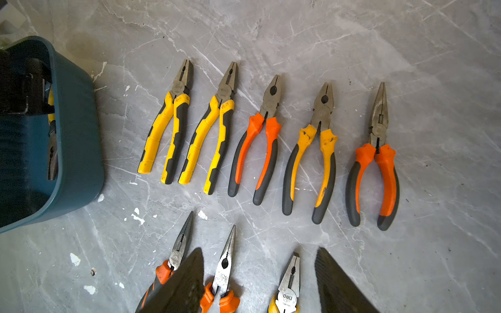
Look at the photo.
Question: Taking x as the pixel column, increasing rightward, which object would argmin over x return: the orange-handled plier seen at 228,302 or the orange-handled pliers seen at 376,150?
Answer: The orange-handled plier

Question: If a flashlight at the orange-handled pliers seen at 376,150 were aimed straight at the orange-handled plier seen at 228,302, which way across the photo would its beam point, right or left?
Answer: Left

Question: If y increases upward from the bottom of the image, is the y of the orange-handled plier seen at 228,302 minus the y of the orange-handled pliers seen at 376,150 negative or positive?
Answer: Negative

